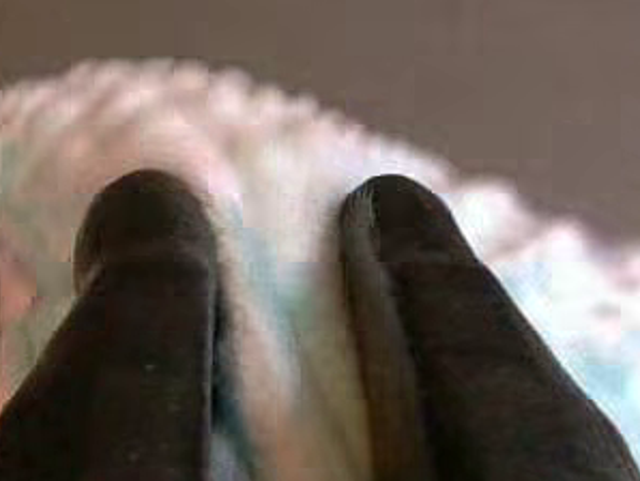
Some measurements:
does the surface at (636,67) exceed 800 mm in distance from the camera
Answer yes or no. No
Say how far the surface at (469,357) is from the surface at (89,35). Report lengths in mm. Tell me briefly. It's about 457 mm.
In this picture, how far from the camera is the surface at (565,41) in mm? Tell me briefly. 549 mm, roughly.
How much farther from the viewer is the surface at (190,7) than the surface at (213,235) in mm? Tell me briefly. It's 421 mm deeper.
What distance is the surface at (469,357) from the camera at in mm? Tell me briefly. 69 mm.
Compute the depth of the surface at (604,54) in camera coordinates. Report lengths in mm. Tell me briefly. Its depth is about 548 mm.
